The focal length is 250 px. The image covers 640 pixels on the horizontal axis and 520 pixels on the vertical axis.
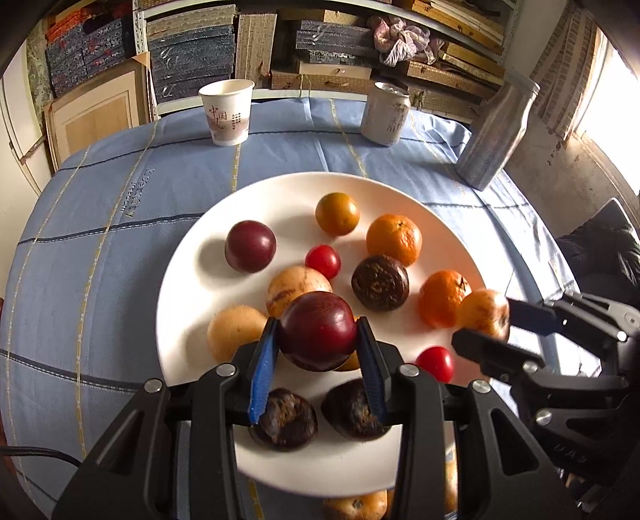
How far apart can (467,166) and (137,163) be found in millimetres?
499

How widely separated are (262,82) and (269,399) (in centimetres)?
122.6

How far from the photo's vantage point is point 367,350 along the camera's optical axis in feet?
0.308

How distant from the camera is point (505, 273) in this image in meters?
0.237

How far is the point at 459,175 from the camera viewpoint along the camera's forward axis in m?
0.332

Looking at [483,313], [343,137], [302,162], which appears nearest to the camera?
[483,313]

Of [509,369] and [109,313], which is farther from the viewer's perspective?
[109,313]

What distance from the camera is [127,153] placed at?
276 millimetres

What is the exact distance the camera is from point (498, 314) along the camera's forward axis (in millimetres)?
105

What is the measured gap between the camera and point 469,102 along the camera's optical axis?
100.3 centimetres

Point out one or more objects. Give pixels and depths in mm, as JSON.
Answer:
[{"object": "dark red plum", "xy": [315, 327], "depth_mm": 102}, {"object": "blue tablecloth", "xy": [119, 260], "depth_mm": 185}, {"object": "orange speckled fruit", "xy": [482, 314], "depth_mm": 107}, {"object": "mandarin", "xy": [442, 298], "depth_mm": 160}, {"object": "white plate", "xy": [288, 199], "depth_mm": 217}]

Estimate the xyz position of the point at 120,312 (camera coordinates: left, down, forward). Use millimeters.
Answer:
(169, 42, 160)

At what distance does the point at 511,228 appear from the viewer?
0.933 feet

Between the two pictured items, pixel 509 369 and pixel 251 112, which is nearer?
pixel 509 369

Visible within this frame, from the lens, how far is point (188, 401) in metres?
0.065

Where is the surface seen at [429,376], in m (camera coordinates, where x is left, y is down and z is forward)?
(-0.038, 0.038, 0.071)

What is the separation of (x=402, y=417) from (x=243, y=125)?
13.47 inches

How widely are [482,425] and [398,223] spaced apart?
0.157 meters
